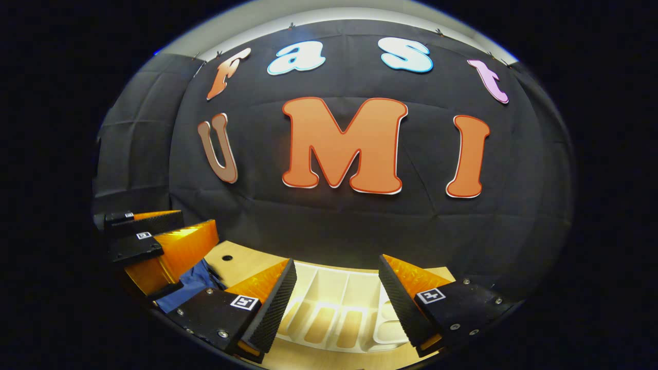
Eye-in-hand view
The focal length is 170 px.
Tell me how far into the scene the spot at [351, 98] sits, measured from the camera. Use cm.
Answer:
around 36.0 centimetres
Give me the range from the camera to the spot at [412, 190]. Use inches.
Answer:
around 15.6 inches
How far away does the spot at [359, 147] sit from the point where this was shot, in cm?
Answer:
around 39.1 centimetres
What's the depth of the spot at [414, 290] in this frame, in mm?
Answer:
around 75 millimetres
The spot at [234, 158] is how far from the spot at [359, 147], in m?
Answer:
around 0.411 metres
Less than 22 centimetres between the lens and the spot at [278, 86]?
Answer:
no
